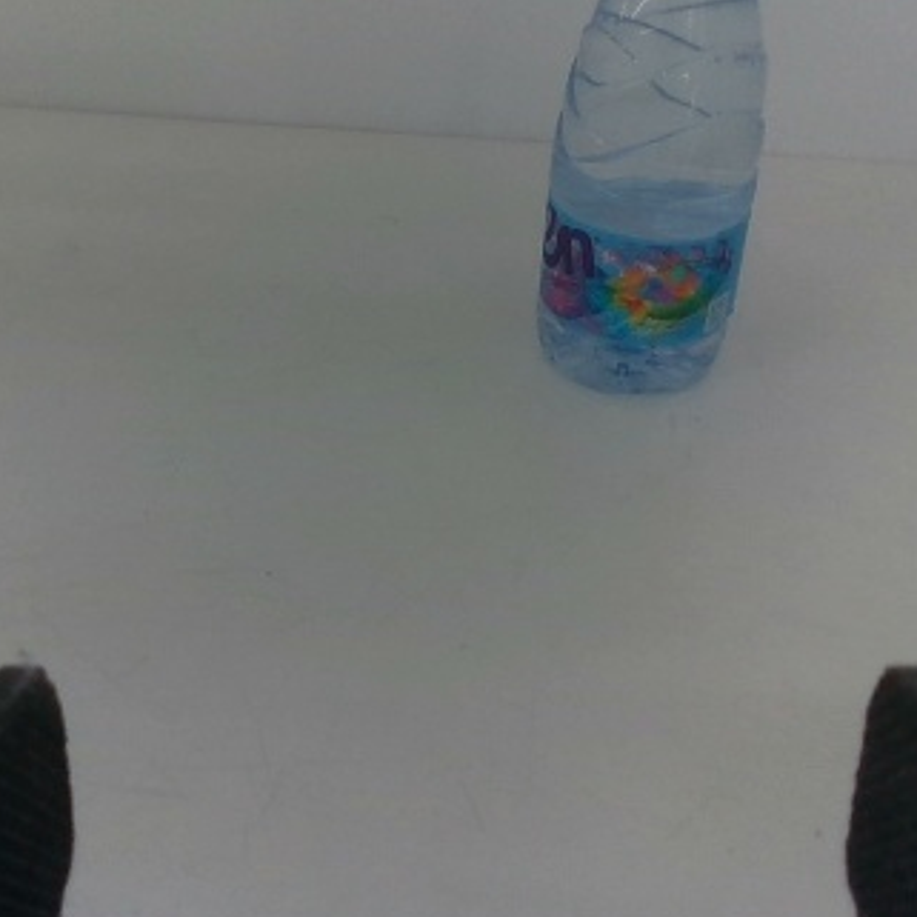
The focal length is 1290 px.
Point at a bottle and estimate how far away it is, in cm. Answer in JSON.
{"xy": [658, 144], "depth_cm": 38.9}
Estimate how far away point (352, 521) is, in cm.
38.4
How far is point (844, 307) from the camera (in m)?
0.499
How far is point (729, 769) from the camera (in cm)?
31.5
